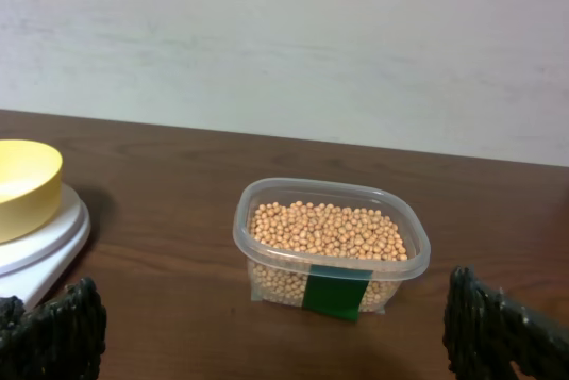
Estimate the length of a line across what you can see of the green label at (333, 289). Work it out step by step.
Real size: about 4.5 cm
Edges: (308, 283), (361, 296)
Size in the image = sqrt((361 - 308)^2 + (296 - 283)^2) = 55 px
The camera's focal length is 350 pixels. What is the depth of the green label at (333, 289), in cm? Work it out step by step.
Depth = focal length * real size / size in the image = 350 * 4.5 / 55 = 28.6 cm
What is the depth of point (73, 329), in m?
0.083
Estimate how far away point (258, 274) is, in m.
0.279
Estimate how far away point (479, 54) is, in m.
0.553
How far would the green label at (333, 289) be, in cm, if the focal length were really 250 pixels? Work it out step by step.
Depth = focal length * real size / size in the image = 250 * 4.5 / 55 = 20.5 cm
